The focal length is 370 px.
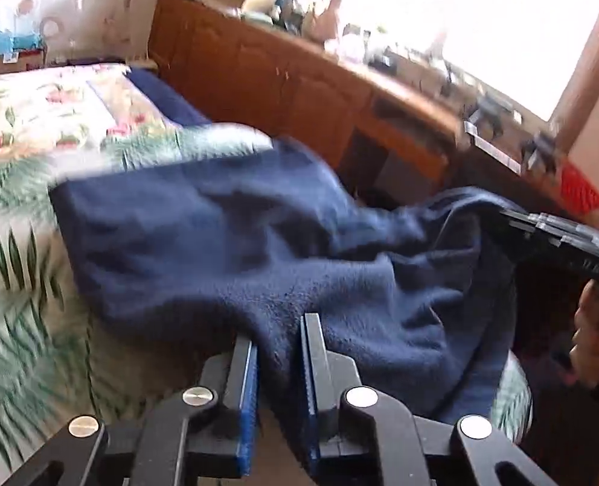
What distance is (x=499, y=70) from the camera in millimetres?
1373

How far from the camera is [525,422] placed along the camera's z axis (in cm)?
28.0

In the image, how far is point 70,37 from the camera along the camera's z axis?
149.4cm

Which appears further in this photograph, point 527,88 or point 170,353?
point 527,88

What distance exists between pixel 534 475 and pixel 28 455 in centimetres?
21.6

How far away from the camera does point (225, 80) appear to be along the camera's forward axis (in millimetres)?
1634

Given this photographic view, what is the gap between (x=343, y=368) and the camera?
0.292 ft

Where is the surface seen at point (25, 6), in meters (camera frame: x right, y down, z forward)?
(-1.344, -1.178, 1.190)

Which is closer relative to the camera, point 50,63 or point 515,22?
point 515,22

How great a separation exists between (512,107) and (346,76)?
77.1cm

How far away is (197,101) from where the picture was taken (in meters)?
1.804

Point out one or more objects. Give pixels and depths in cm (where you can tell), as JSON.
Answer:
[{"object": "wooden dresser", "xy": [290, 84], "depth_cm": 142.9}, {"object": "dark navy fleece garment", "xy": [241, 240]}]

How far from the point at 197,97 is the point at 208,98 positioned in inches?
3.42

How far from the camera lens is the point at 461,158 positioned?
0.707 m

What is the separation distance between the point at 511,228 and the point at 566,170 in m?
1.297

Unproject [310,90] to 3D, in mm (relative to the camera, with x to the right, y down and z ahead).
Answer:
(48, -596, 1383)

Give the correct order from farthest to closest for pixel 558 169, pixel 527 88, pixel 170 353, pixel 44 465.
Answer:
pixel 527 88 > pixel 558 169 > pixel 170 353 > pixel 44 465

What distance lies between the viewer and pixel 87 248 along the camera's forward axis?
0.687 feet
